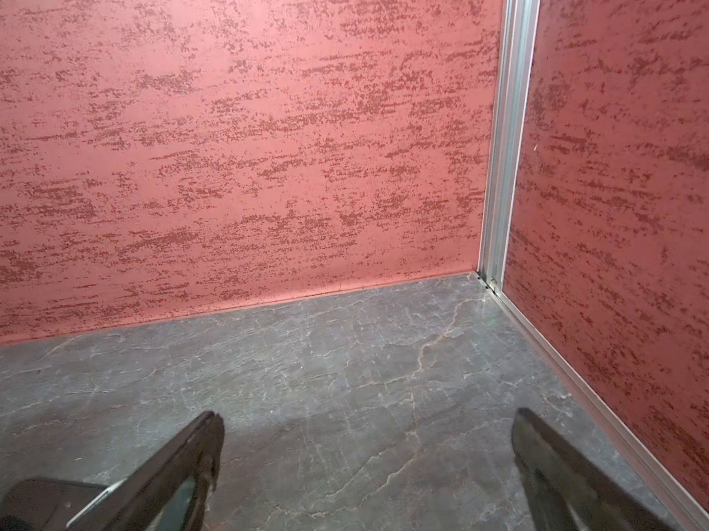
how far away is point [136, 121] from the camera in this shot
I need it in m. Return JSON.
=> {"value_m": 0.394}
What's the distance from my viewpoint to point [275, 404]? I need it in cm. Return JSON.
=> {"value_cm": 34.8}
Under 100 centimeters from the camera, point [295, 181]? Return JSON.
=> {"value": true}
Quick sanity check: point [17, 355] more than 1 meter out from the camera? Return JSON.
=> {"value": false}
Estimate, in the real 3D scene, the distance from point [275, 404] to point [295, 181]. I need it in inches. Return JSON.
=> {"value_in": 11.3}
